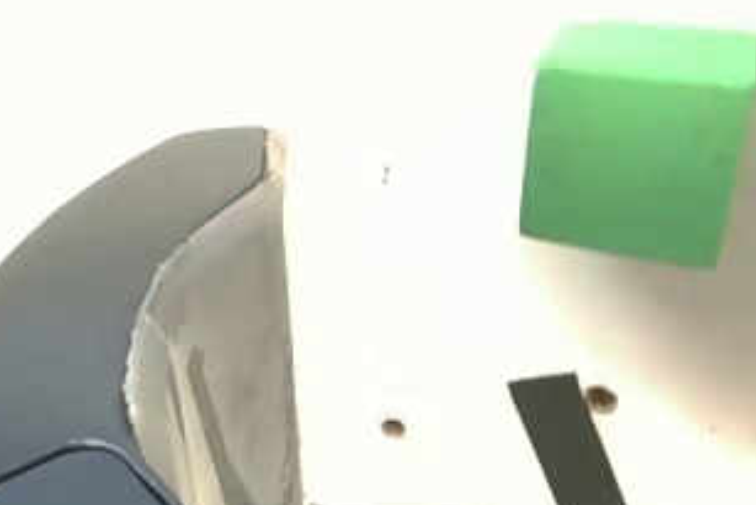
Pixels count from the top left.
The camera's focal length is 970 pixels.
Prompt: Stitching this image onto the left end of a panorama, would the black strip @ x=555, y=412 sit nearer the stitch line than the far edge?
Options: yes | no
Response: yes

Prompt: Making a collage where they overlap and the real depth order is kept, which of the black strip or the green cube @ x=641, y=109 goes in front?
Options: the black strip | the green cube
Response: the green cube

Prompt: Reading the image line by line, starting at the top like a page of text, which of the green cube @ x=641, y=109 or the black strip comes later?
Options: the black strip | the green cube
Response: the black strip

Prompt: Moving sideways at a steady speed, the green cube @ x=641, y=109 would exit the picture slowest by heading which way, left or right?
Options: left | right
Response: left

